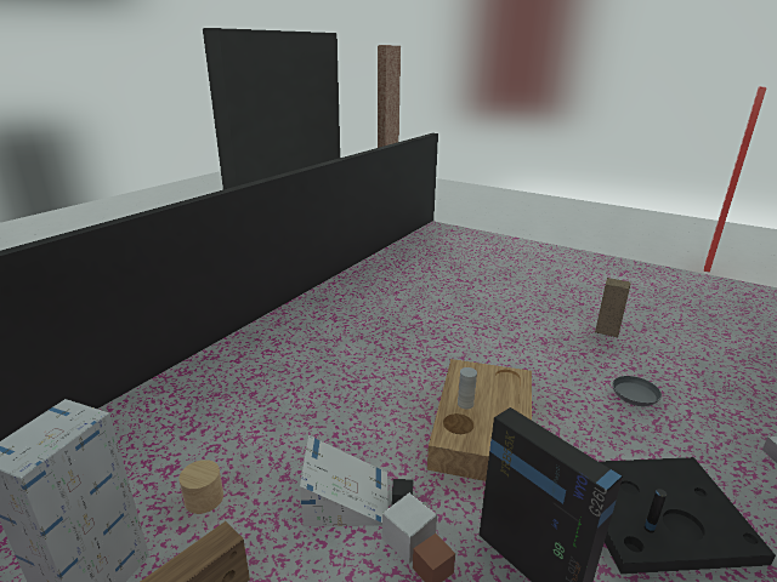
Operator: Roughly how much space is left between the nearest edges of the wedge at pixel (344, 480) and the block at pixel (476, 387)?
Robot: 52 mm
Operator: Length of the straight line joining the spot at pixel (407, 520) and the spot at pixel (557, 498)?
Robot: 165 mm
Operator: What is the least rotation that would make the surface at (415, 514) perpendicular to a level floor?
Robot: 90 degrees
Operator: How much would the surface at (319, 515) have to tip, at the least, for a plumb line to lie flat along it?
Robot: 0 degrees
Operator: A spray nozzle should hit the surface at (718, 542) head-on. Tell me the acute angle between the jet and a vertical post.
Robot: 0 degrees
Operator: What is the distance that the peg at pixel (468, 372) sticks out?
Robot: 55 mm
